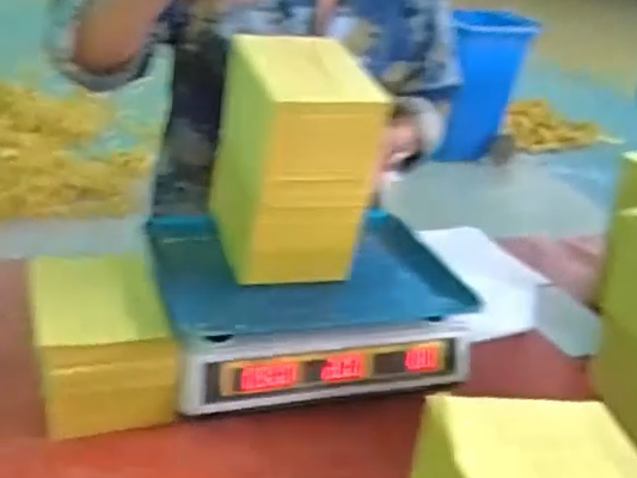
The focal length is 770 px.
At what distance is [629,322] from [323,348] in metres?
0.311

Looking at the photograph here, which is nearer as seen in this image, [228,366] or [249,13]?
[228,366]

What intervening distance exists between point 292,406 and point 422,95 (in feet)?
2.009

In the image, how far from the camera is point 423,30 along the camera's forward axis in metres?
1.149

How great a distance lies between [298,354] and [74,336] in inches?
8.50

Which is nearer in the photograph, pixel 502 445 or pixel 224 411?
pixel 502 445

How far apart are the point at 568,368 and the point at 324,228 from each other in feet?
1.223

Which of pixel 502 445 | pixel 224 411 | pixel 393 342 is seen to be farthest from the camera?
pixel 393 342

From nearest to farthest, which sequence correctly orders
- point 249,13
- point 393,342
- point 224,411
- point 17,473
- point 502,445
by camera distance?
point 502,445 < point 17,473 < point 224,411 < point 393,342 < point 249,13

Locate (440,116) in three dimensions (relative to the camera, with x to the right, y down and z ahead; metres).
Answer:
(0.189, -0.190, 1.197)

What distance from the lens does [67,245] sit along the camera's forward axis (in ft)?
9.110

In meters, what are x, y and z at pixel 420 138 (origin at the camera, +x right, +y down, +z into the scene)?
(0.152, -0.152, 1.158)

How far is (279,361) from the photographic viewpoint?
740 millimetres

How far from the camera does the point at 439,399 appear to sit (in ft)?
1.589

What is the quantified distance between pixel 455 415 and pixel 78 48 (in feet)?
2.188

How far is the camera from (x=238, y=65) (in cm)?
77.7

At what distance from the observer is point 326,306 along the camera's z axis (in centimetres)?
82.7

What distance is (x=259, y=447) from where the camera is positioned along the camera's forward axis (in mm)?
696

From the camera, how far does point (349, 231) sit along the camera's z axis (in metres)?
0.795

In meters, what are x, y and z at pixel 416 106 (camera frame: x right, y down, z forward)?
(0.150, -0.203, 1.184)

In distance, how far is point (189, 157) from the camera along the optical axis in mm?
1092

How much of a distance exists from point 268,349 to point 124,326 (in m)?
0.139

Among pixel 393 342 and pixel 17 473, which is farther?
pixel 393 342
